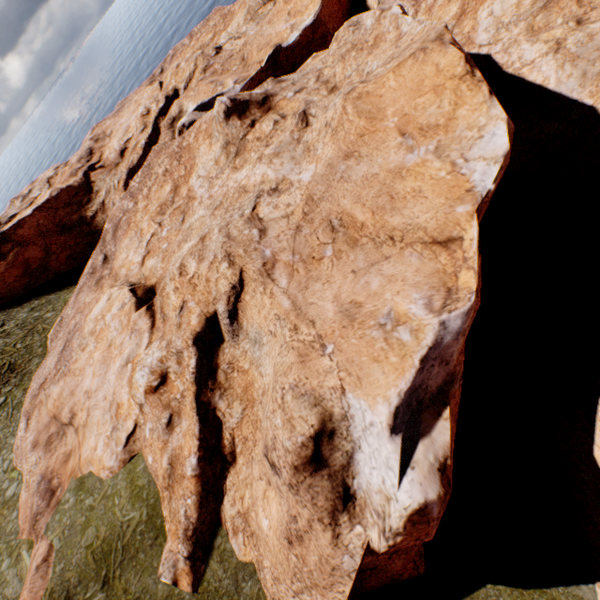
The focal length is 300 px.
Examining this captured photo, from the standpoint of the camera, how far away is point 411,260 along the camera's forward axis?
13672 mm

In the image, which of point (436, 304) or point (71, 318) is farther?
point (71, 318)

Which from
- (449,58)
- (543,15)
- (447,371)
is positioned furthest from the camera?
(543,15)

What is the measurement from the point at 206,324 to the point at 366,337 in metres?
9.83

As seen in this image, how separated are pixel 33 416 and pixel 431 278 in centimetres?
2899

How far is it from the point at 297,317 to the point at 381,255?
5.10m

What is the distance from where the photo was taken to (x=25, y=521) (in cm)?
1794

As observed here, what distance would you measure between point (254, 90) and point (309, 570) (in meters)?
37.6

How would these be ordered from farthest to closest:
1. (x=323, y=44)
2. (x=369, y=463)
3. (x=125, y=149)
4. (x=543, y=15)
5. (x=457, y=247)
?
1. (x=125, y=149)
2. (x=323, y=44)
3. (x=543, y=15)
4. (x=457, y=247)
5. (x=369, y=463)

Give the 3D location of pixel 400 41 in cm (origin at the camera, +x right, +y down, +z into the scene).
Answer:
(687, -1761, 2045)

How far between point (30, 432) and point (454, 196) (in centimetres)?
3102

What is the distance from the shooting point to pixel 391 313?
473 inches

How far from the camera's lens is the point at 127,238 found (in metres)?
30.0

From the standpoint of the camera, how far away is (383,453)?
9.85 meters

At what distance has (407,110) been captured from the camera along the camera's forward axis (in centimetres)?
1600

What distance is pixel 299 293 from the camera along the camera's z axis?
48.5 ft

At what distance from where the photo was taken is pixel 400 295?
1236 cm

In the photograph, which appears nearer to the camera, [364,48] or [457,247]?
[457,247]

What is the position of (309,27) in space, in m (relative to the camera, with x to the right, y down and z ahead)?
(1.09, -30.18, 33.25)

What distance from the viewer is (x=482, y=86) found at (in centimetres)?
1431

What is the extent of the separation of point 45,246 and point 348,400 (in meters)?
44.1

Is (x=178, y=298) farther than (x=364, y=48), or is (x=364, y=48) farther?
(x=364, y=48)

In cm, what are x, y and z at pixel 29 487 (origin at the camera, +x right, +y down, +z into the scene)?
(-1730, 1196, 1919)
